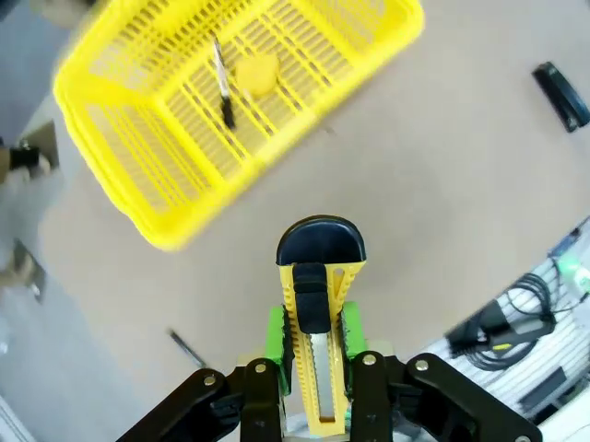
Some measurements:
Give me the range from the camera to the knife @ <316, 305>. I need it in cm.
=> 12.9
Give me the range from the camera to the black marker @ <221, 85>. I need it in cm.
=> 45.0
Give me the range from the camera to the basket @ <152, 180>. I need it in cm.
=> 36.9
